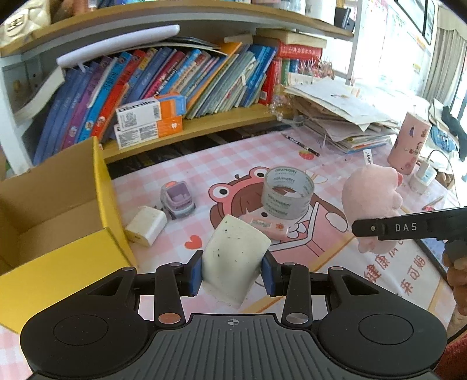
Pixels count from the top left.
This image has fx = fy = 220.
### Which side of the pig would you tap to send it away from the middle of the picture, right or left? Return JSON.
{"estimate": "left"}

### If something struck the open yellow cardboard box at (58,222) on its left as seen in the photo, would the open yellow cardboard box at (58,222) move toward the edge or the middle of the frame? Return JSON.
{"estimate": "the middle"}

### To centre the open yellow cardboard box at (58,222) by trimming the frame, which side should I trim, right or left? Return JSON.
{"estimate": "right"}

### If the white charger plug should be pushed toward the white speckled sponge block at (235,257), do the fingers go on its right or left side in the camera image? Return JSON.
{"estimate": "left"}

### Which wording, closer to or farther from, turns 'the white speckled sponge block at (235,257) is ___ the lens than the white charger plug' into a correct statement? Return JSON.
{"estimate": "closer to"}

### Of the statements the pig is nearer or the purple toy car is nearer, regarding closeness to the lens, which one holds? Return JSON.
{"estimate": "the pig is nearer"}

